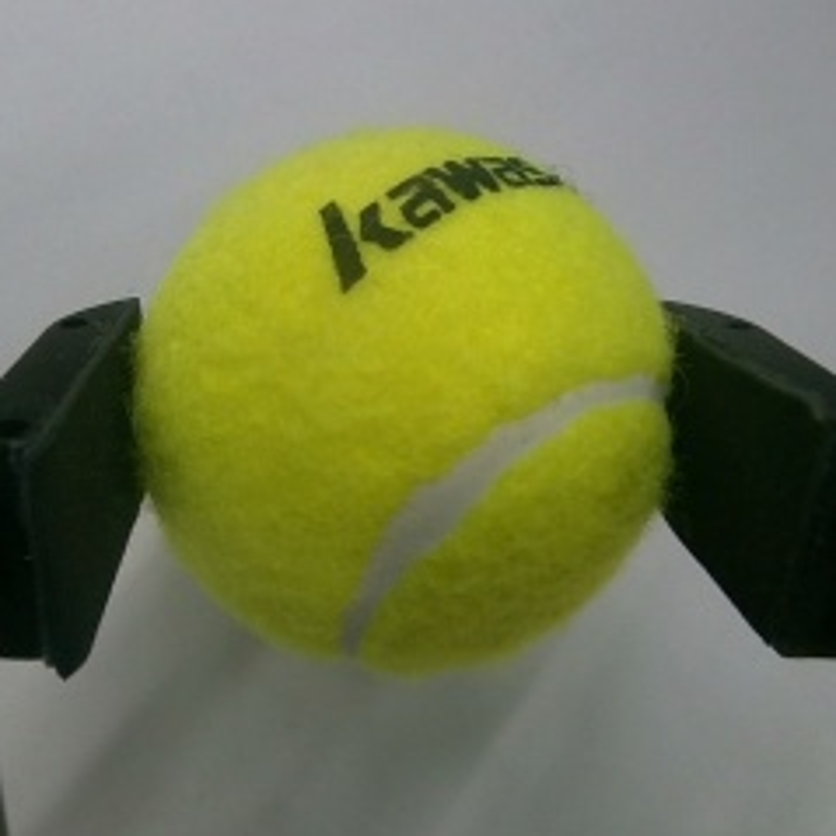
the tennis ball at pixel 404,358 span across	5.1cm
